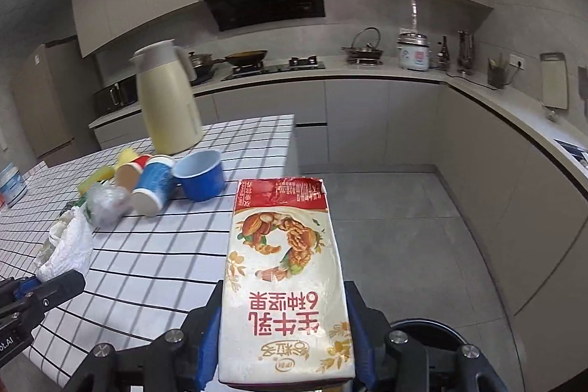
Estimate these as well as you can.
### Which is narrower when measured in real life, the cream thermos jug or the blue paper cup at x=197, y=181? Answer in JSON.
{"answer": "blue paper cup"}

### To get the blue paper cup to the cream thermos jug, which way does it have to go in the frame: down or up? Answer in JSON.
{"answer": "up"}

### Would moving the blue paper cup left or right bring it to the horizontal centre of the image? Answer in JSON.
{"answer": "right"}

